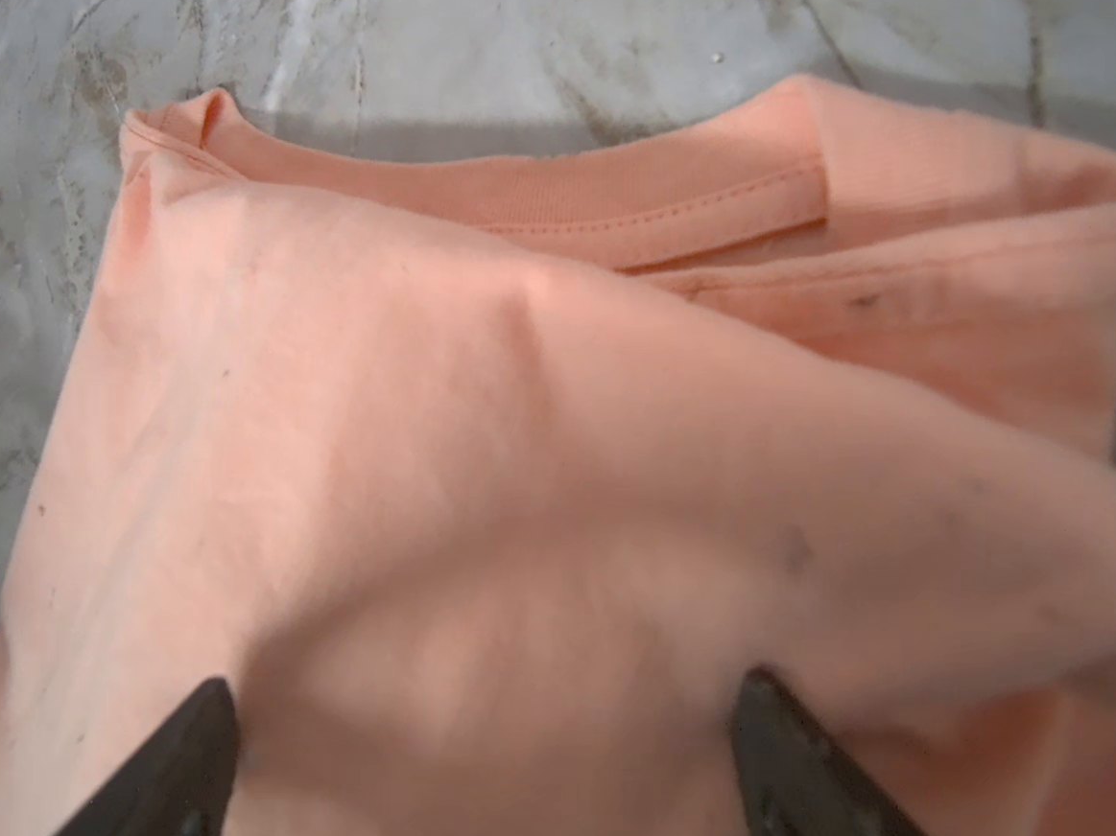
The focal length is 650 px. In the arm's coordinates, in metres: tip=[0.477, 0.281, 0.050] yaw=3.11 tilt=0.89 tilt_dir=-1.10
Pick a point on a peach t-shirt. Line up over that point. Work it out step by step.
Peach t-shirt: pixel (510, 445)
Where the gripper would land: (479, 710)
Gap right in the image ≈ 0.009 m
Gap up in the image ≈ 0.034 m
Image right, in the arm's axes = (cos(yaw), sin(yaw)) = (cos(3.11), sin(3.11)) = (-1.000, 0.032)
Image up, in the arm's axes = (-sin(yaw), cos(yaw)) = (-0.032, -1.000)
Move = gap right · image right + gap up · image up = 0.009 · (-1.000, 0.032) + 0.034 · (-0.032, -1.000) = (-0.010, -0.034) m
New position = tip + move = (0.477, 0.281) + (-0.010, -0.034) = (0.467, 0.247) m
Distance to move = √((-0.010)² + (-0.034)²) = 0.035 m
Lined up already (within 0.02 m)? 0.035 ≥ 0.02, so no
